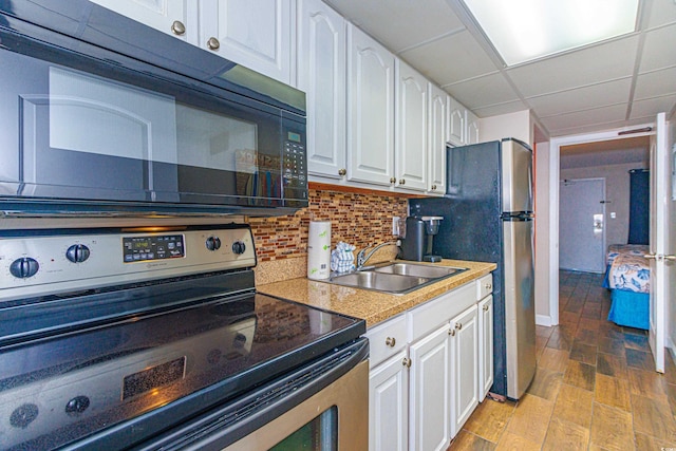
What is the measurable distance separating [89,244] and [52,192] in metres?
0.29

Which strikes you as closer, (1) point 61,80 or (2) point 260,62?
(1) point 61,80

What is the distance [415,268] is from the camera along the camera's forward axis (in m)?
2.06

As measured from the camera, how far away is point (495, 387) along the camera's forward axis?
2098 mm

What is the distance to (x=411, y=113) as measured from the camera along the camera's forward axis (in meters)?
1.91

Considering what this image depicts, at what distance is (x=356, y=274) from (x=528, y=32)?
5.00 ft

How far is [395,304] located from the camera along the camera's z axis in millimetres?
1150

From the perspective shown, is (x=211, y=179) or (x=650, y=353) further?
(x=650, y=353)

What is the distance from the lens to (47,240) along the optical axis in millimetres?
812

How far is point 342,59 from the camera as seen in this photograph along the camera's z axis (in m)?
1.43

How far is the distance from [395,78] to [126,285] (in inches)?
63.2

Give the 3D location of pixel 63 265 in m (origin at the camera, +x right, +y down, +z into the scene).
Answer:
(-0.71, 0.10, 0.83)

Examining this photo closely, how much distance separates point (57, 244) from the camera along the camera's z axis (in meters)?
0.83

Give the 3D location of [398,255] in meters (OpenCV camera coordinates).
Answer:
(0.44, 0.21, 2.32)

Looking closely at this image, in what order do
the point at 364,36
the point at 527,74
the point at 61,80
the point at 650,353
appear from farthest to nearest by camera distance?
the point at 650,353, the point at 527,74, the point at 364,36, the point at 61,80

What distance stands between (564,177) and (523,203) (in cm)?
596

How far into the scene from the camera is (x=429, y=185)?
2096mm

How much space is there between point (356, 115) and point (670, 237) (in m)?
3.06

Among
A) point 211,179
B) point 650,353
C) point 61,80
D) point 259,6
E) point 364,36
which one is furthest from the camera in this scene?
point 650,353

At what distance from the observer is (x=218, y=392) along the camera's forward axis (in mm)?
566

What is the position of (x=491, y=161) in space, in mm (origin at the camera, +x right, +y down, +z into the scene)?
(1000, -419, 2088)

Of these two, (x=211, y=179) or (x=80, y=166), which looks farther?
(x=211, y=179)

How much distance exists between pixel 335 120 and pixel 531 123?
2352mm
